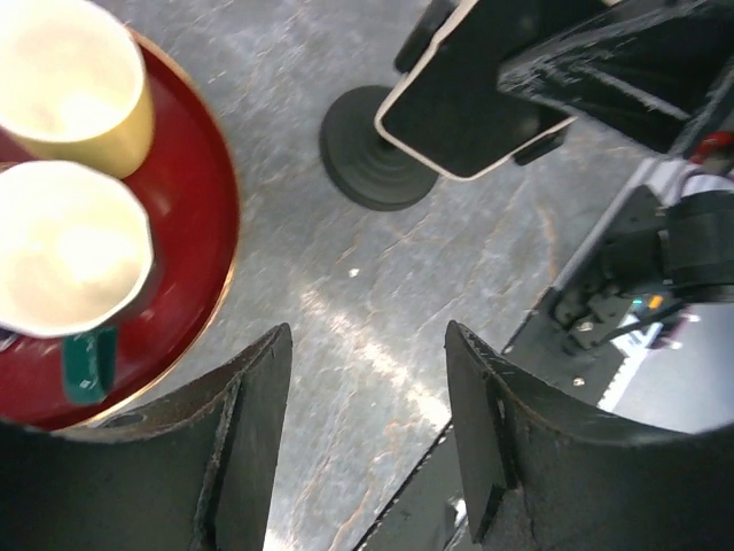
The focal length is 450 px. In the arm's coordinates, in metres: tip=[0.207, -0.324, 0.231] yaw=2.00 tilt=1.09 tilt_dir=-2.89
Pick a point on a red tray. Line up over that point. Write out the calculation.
Red tray: at (185, 184)
Where the gripper would land: (284, 350)
Gap right in the image ≈ -0.080 m
Gap up in the image ≈ 0.123 m
Image right, in the arm's axes = (cos(yaw), sin(yaw)) = (cos(2.00), sin(2.00)) = (-0.416, 0.909)
Image up, in the arm's axes = (-sin(yaw), cos(yaw)) = (-0.909, -0.416)
Move = gap right × image right + gap up × image up = -0.080 × (-0.416, 0.909) + 0.123 × (-0.909, -0.416) = (-0.079, -0.124) m
Goal = tip + move = (0.207, -0.324) + (-0.079, -0.124) = (0.128, -0.448) m
Length of the move = √((-0.079)² + (-0.124)²) = 0.147 m
Already lined up (within 0.02 m)? 0.147 ≥ 0.02, so no
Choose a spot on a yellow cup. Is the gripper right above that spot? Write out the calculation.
Yellow cup: at (75, 92)
Where the gripper would land: (284, 350)
Gap right in the image ≈ -0.127 m
Gap up in the image ≈ 0.129 m
Image right, in the arm's axes = (cos(yaw), sin(yaw)) = (cos(2.00), sin(2.00)) = (-0.416, 0.909)
Image up, in the arm's axes = (-sin(yaw), cos(yaw)) = (-0.909, -0.416)
Move = gap right × image right + gap up × image up = -0.127 × (-0.416, 0.909) + 0.129 × (-0.909, -0.416) = (-0.064, -0.169) m
Goal = tip + move = (0.207, -0.324) + (-0.064, -0.169) = (0.143, -0.493) m
Length of the move = √((-0.064)² + (-0.169)²) = 0.181 m
Lined up (within 0.02 m)? 0.181 ≥ 0.02, so no
